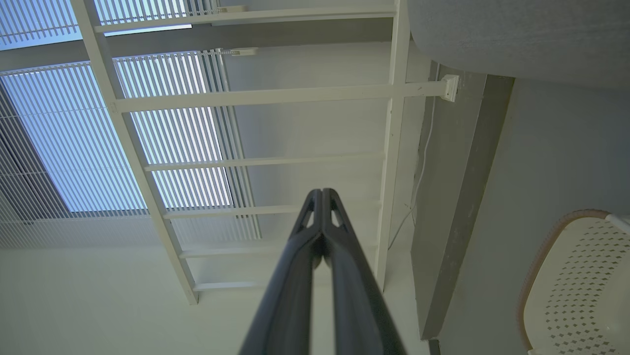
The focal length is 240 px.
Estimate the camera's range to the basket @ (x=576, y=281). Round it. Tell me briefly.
The basket @ (x=576, y=281) lies at roughly 39 centimeters from the camera.

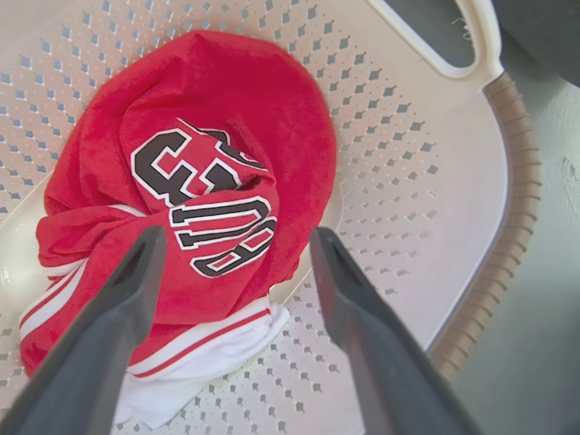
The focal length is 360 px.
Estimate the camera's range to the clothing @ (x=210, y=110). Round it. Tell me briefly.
The clothing @ (x=210, y=110) lies at roughly 22 centimeters from the camera.

